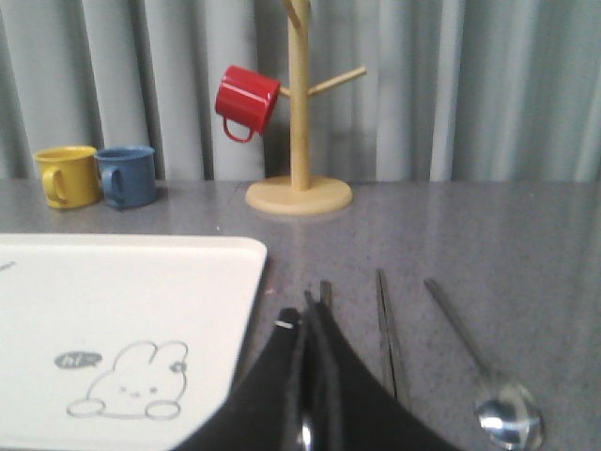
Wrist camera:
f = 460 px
Input: What's the offset between my fingertips and the spoon at (508, 413), per axis of my own frame? A rough figure will do.
Output: Right by 12 centimeters, down by 13 centimeters, forward by 11 centimeters.
Input: Give the along-axis distance from the fingertip plane to the tray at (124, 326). A rough figure will do.
Output: About 20 centimeters.
Input: Tell me whether the tray sits left of the fingers. (Y/N)
Output: Y.
